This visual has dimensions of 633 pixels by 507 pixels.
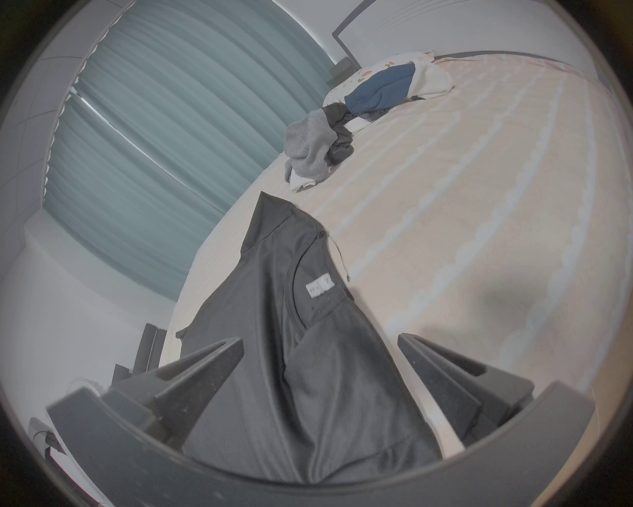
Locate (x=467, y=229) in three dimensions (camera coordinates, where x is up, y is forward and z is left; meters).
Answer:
(0.022, 0.126, -0.142)

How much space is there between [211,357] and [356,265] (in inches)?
6.50

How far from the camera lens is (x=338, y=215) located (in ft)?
0.873

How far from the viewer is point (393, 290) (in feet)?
0.491

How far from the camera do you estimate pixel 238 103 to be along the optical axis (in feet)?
3.288

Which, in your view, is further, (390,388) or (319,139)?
(319,139)

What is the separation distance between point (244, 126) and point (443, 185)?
1.544m

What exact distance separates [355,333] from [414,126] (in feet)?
1.232

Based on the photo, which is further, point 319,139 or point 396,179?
point 319,139

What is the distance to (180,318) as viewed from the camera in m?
0.636

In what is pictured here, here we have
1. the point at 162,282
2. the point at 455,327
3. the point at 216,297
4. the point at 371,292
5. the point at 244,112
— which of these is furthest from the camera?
the point at 162,282

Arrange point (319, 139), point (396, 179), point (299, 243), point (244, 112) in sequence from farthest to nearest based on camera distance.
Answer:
point (244, 112)
point (319, 139)
point (299, 243)
point (396, 179)

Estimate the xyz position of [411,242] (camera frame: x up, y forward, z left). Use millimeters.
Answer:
(11, 161, -100)

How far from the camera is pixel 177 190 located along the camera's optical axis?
125.3cm

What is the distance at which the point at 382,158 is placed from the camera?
272mm

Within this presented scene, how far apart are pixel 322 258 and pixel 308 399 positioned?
166 millimetres

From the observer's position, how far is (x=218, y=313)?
35.6 centimetres

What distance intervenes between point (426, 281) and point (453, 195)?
10.5 cm

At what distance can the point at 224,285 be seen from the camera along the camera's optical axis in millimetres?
416

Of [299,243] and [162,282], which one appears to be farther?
[162,282]

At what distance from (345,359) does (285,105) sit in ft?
5.467

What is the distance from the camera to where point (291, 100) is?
1.113 meters

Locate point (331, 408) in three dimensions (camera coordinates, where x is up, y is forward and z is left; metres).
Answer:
(-0.138, 0.120, -0.015)
